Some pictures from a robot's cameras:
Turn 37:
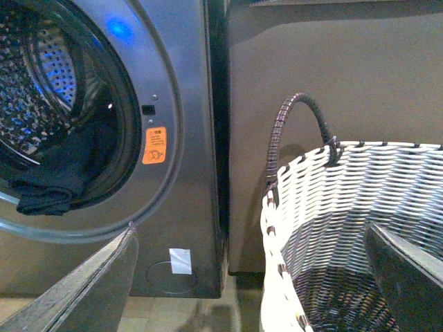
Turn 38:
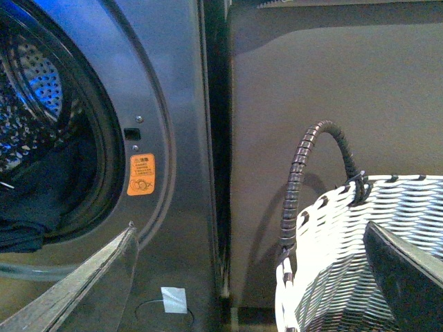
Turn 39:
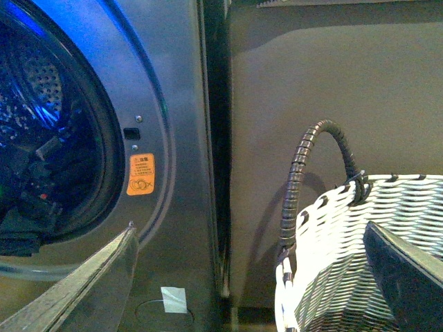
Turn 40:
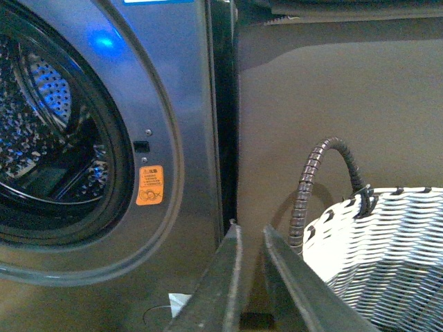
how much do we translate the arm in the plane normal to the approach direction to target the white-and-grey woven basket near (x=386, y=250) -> 0.204m to the right; 0.196m down.
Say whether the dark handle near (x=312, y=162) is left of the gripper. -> No.
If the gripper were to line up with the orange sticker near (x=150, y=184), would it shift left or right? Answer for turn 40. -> Left.
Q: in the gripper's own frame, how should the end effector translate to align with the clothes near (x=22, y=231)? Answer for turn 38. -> 0.306m to the left; 0.214m down.
